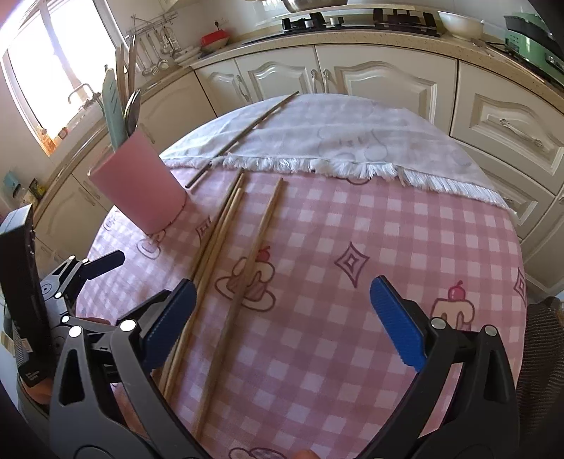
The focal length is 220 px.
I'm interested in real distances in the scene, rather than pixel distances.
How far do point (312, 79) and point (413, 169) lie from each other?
1.929 feet

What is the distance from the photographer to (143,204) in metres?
0.202

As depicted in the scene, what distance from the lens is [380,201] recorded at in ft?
0.567

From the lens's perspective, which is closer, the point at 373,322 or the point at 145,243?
the point at 373,322

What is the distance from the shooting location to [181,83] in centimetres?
93.1

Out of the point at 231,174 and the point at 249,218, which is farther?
the point at 231,174

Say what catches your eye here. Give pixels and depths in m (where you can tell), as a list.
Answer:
- pink checked tablecloth (352,317): 0.126 m
- white cloth (335,141): 0.232 m
- pale green handled utensil (112,105): 0.127 m
- metal spoon (132,107): 0.154 m
- hob (353,25)

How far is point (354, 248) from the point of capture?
156mm

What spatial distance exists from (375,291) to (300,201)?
0.113 meters

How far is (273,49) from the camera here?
578 mm

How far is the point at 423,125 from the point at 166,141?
3.955 feet

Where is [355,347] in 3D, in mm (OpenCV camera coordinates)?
(44, 81, 113)

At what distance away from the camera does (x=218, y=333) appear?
0.467ft

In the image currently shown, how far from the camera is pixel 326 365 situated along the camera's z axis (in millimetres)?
111

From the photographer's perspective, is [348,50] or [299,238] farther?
[348,50]

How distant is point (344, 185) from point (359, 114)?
0.432 ft

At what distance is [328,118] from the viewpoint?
0.875 feet

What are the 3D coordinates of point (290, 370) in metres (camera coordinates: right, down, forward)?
(0.004, 0.097, 0.114)
